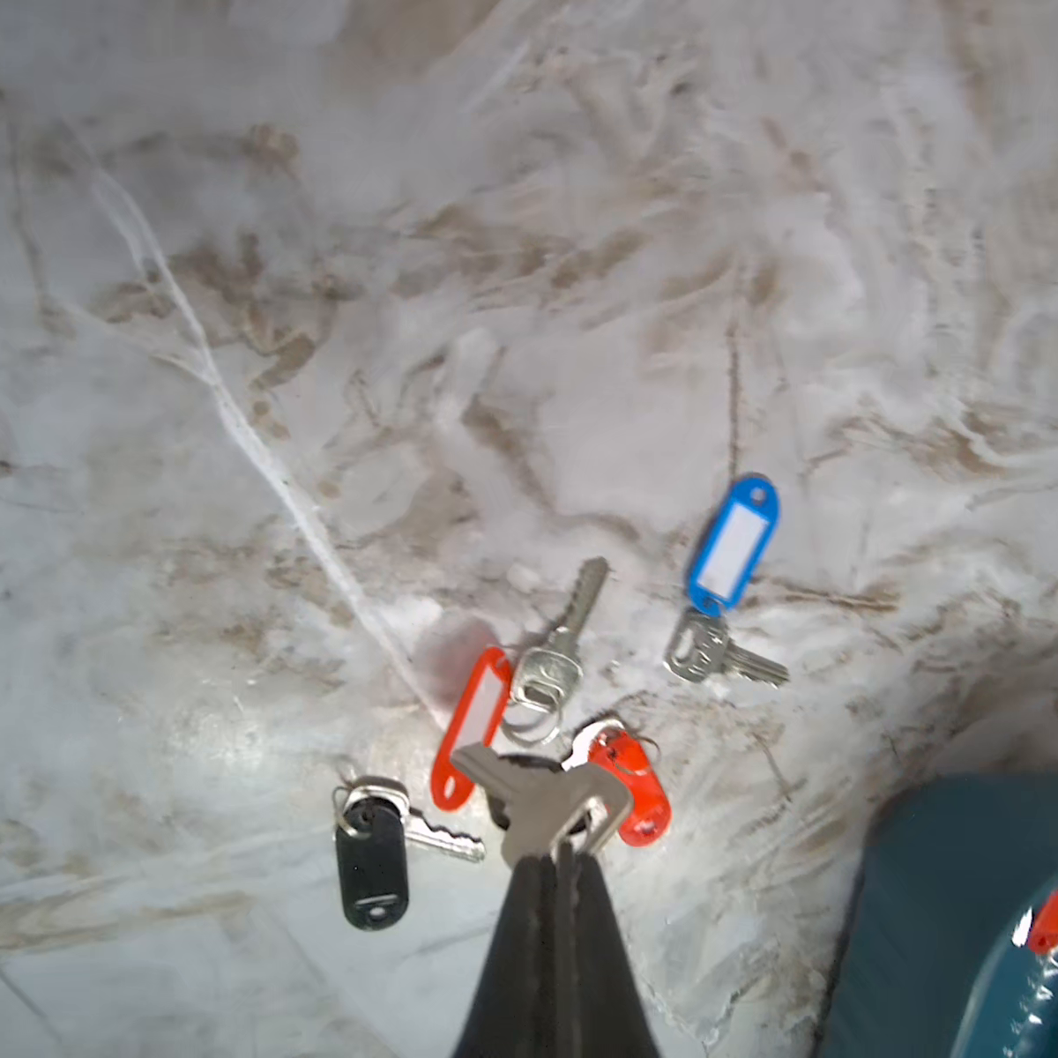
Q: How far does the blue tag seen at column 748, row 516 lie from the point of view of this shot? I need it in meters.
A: ~0.208 m
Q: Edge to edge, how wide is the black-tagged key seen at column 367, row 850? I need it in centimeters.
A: ~2.2 cm
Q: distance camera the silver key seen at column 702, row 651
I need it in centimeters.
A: ~21.6 cm
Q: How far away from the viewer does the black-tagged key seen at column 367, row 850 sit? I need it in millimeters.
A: ~198 mm
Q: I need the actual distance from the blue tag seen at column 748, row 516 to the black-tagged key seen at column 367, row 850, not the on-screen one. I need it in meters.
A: ~0.167 m
